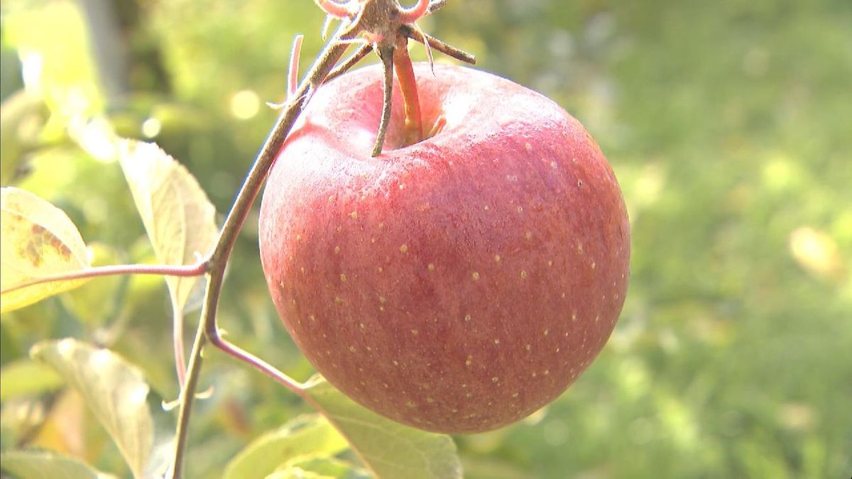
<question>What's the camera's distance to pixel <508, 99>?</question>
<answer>0.342 m from the camera.</answer>
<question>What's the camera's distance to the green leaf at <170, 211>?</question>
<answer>0.388 m from the camera.</answer>
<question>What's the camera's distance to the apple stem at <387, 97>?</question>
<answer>0.317 m from the camera.</answer>
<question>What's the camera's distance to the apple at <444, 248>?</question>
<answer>0.317 m from the camera.</answer>
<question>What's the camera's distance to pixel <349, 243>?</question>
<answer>0.318 m from the camera.</answer>
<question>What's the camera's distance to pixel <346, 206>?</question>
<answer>0.318 m from the camera.</answer>
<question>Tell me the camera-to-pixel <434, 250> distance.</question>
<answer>Pixel <434, 250> sits about 0.316 m away.</answer>
